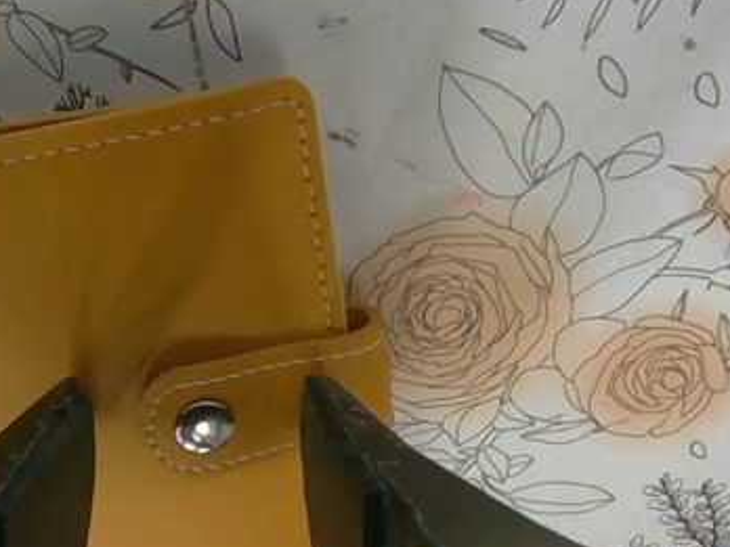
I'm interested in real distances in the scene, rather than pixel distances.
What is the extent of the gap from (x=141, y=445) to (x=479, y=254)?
6.6 cm

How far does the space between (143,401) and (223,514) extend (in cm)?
2.8

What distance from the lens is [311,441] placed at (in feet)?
0.444

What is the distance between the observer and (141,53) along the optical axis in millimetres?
136

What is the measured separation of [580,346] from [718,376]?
2.7cm

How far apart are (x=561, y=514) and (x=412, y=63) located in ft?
0.322

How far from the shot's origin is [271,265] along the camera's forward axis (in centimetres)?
13.9

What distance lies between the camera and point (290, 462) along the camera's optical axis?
153 millimetres

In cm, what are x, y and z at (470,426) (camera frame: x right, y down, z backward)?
(1.9, 2.9, -17.7)

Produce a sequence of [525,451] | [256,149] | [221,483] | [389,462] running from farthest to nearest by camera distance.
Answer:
[525,451], [221,483], [256,149], [389,462]

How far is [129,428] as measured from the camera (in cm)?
14.5

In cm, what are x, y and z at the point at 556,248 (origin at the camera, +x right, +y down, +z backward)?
(3.1, -0.4, -16.2)

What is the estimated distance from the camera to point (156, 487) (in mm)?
150

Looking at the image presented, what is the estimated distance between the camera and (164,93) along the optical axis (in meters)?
0.140

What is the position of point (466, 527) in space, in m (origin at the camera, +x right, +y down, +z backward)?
(0.009, 0.024, -0.088)

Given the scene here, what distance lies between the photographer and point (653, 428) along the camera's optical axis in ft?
0.601

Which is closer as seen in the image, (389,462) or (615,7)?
(389,462)

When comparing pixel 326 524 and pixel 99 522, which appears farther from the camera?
pixel 99 522

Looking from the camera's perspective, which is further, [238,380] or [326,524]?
[238,380]

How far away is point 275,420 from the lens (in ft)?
0.488

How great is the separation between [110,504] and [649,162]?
0.106m

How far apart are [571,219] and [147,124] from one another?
7.4 cm

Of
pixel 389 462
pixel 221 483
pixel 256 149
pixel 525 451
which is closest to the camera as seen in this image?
pixel 389 462
